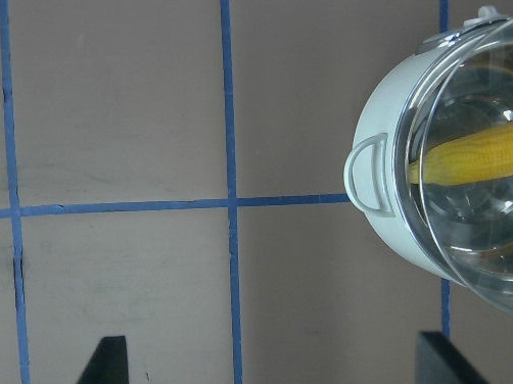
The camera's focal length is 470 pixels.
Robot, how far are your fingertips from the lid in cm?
35.9 cm
